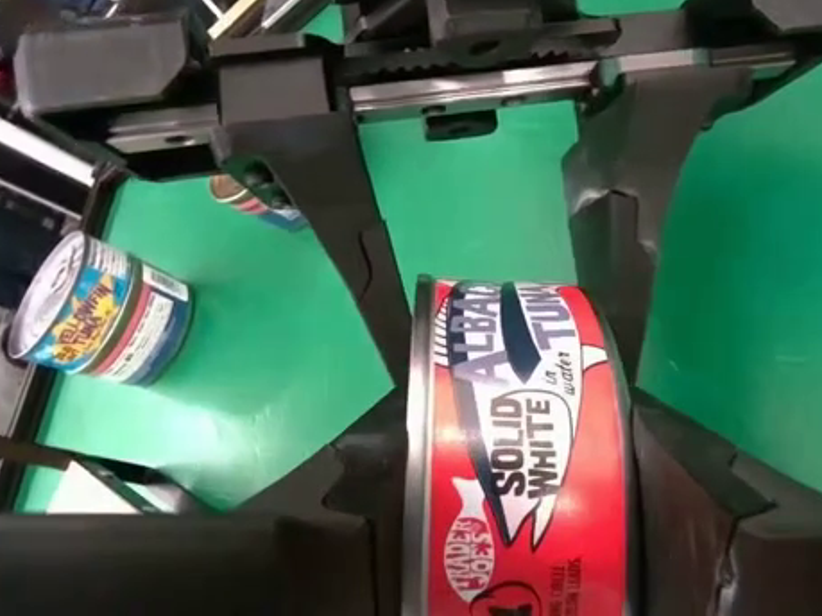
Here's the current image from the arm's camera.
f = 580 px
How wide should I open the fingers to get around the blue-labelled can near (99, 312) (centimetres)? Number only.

10.6

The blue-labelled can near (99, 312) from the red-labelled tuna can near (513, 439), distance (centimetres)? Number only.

34.6

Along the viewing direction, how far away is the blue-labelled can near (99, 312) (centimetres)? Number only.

34.4

